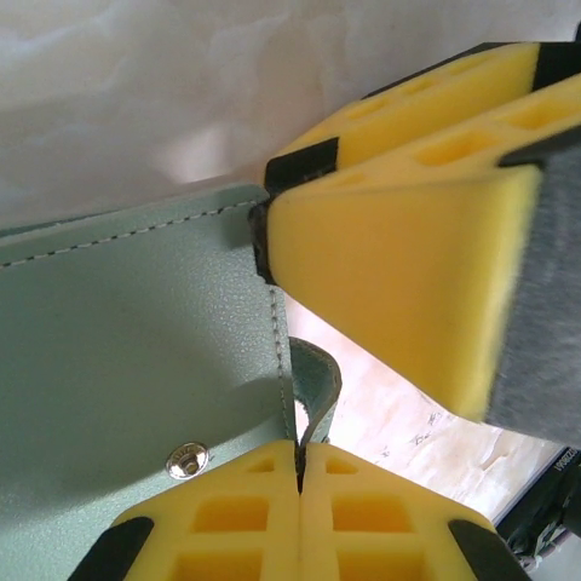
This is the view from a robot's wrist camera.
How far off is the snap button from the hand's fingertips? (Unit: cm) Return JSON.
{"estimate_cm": 2.8}
